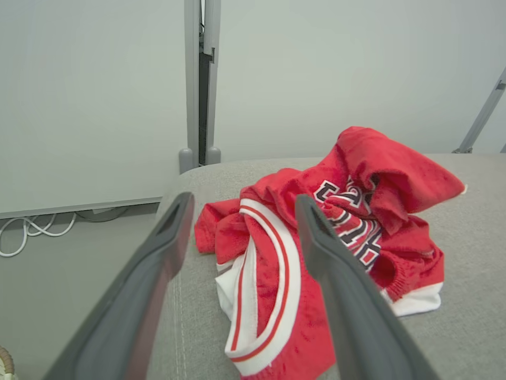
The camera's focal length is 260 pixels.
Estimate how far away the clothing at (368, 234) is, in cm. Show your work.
Real size: about 23.1 cm
Opposite edges: (224, 311), (463, 184)
Size in the image = sqrt((463 - 224)^2 + (311 - 184)^2) = 271 px
Depth = focal length * real size / size in the image = 260 * 23.1 / 271 = 22.2 cm
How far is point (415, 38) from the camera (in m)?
0.699
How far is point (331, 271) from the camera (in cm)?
7.7
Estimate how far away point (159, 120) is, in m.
0.648
